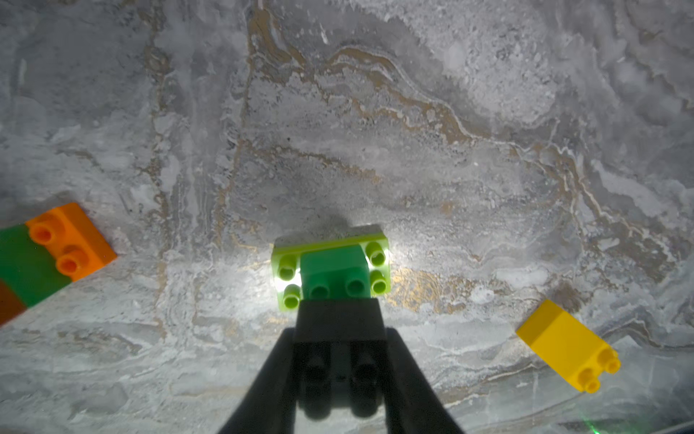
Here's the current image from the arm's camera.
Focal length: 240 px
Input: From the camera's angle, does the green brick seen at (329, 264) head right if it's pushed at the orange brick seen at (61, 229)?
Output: no
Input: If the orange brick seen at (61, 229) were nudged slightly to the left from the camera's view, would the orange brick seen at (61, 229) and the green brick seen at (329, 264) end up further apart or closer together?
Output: further apart
